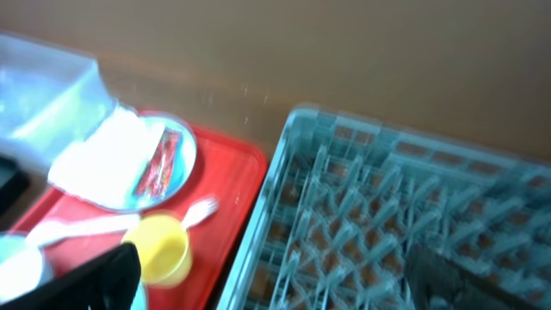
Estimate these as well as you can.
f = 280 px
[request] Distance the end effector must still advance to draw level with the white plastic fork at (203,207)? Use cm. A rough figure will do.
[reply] The fingertips would draw level with the white plastic fork at (203,207) after a forward move of 28 cm.
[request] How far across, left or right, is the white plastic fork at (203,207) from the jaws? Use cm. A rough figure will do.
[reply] To be in line with the white plastic fork at (203,207), the fingertips should slide 11 cm to the left.
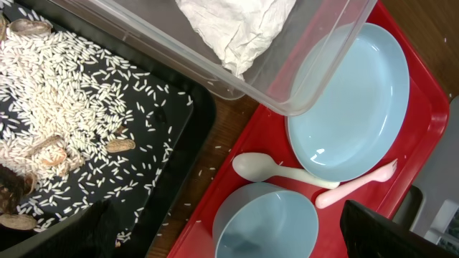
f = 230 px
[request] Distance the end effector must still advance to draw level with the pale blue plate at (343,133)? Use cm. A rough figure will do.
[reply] The fingertips would draw level with the pale blue plate at (343,133) after a forward move of 19 cm.
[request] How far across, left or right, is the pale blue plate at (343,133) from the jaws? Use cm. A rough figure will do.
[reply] To be in line with the pale blue plate at (343,133), the fingertips should slide 15 cm to the right.
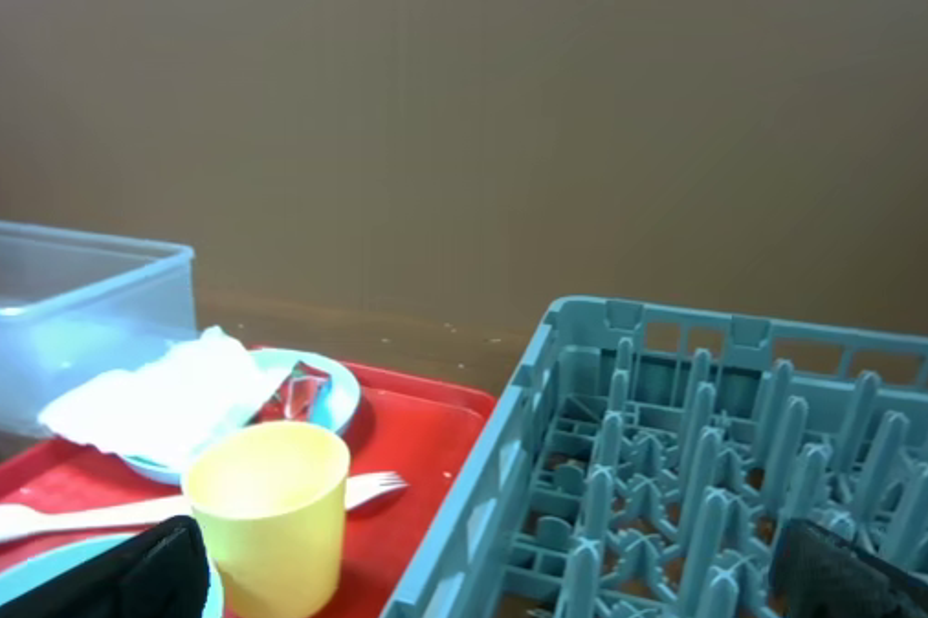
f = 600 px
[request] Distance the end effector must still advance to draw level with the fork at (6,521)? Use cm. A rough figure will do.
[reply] The fingertips would draw level with the fork at (6,521) after a forward move of 20 cm.
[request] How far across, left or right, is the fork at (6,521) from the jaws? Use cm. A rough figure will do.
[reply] To be in line with the fork at (6,521), the fingertips should slide 30 cm to the left.
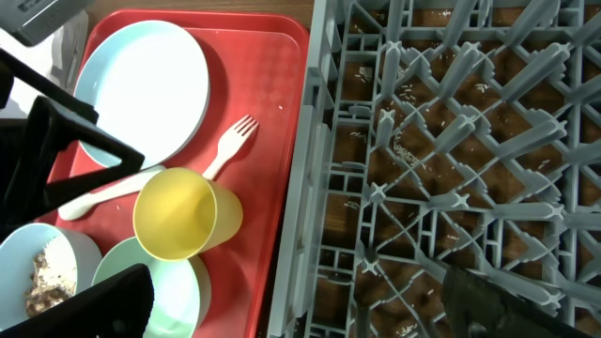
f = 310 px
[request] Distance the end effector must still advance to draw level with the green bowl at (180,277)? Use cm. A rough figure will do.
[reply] The fingertips would draw level with the green bowl after a forward move of 17 cm.
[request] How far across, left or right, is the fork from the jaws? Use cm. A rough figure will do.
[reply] To be in line with the fork, the fingertips should slide 6 cm to the left.
